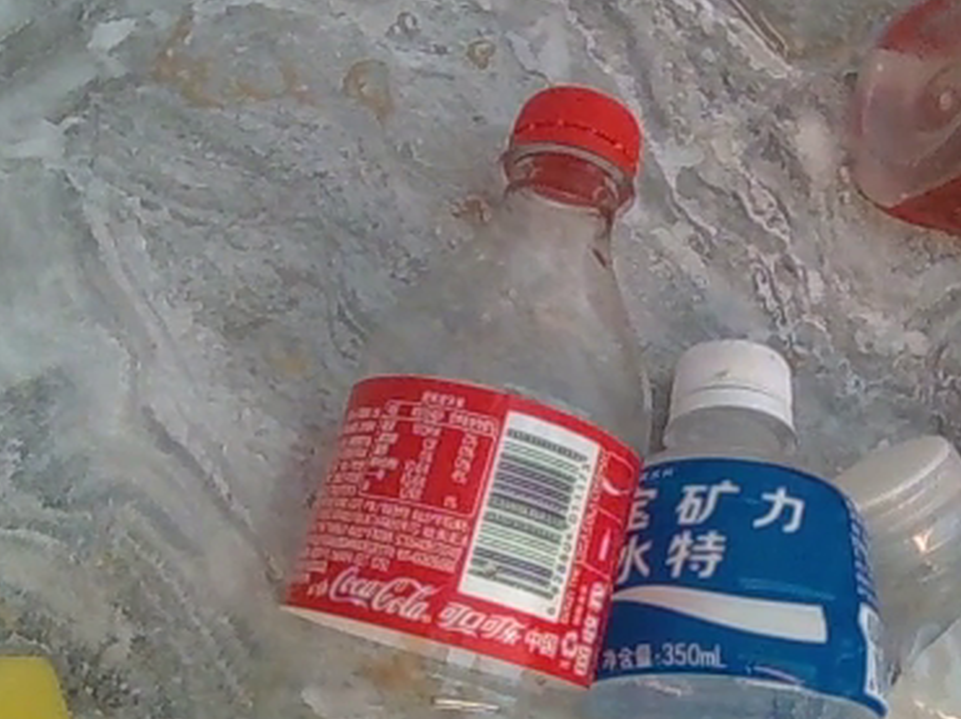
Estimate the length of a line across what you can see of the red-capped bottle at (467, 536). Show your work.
Actual size ≈ 5.7 cm
Edges: (321, 489), (612, 584)
Apparent size = √((612 − 321)² + (584 − 489)²) = 306 px
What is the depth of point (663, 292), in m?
0.280
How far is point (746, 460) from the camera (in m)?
0.218
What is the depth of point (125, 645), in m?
0.205
